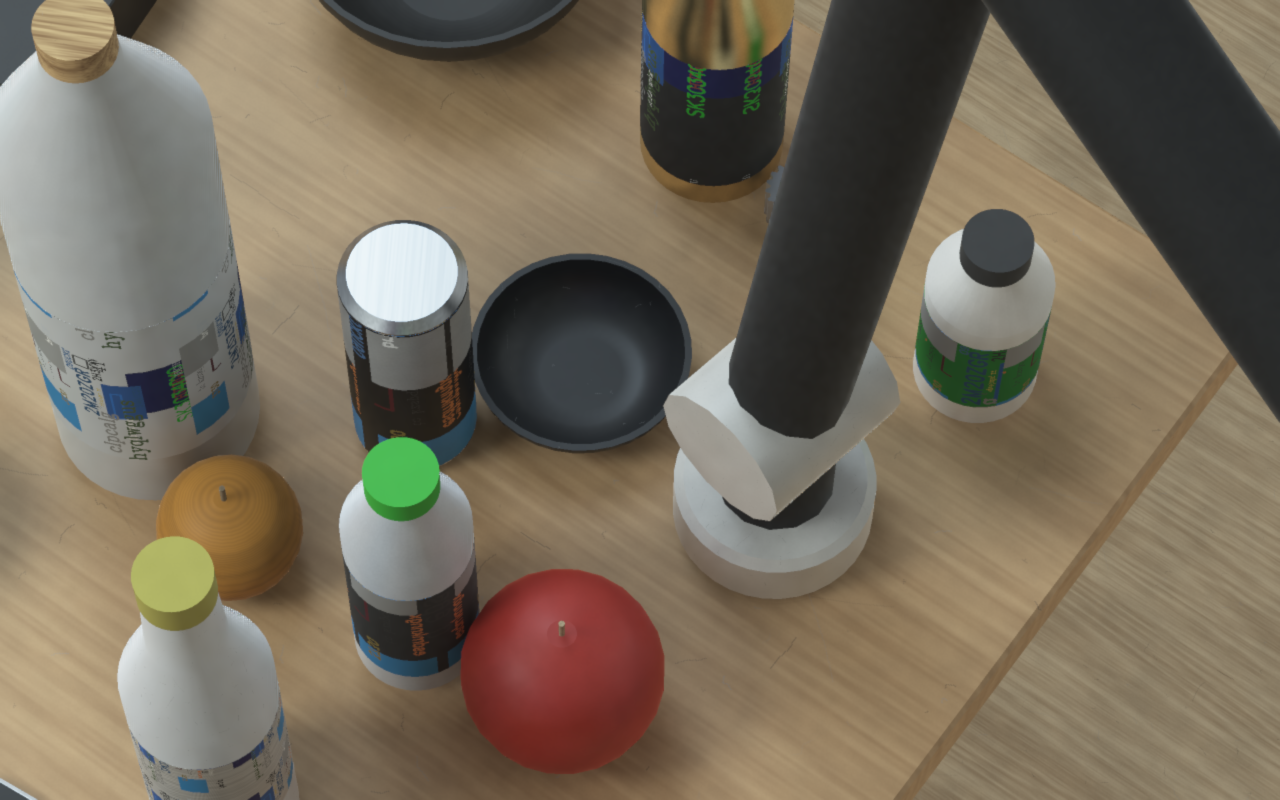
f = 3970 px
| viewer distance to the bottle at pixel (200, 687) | 148 cm |
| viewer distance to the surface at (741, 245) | 176 cm |
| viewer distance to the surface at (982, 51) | 270 cm |
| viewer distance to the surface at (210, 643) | 146 cm |
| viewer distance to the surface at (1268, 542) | 254 cm |
